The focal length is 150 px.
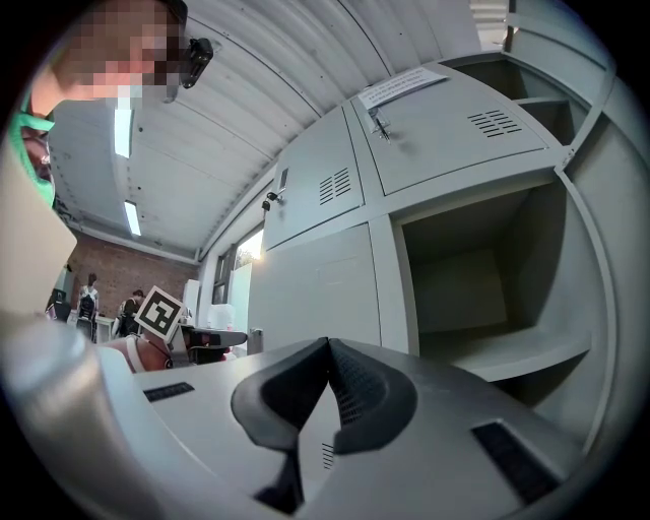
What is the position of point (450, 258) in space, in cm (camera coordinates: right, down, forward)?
(40.4, -1.5, 43.4)

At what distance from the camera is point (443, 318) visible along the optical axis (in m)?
0.413

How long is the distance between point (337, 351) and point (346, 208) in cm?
20.2

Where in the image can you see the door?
(613, 245)

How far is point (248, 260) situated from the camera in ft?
7.624

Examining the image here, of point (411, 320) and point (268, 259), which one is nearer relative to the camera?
point (411, 320)

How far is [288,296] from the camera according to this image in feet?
0.879

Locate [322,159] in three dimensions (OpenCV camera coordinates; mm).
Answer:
(-15, -238, 316)

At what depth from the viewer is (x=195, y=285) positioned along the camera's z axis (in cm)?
272.8

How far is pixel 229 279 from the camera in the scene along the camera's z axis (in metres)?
2.609

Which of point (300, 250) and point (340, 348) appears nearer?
point (340, 348)

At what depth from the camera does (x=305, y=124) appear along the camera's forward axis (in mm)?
1193

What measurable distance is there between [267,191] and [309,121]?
2.919ft

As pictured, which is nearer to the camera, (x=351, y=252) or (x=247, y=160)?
(x=351, y=252)

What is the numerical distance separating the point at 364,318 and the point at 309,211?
21.9 centimetres

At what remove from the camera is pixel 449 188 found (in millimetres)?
144

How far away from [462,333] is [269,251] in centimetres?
54.8

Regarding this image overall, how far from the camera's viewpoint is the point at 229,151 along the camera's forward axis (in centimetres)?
133.5
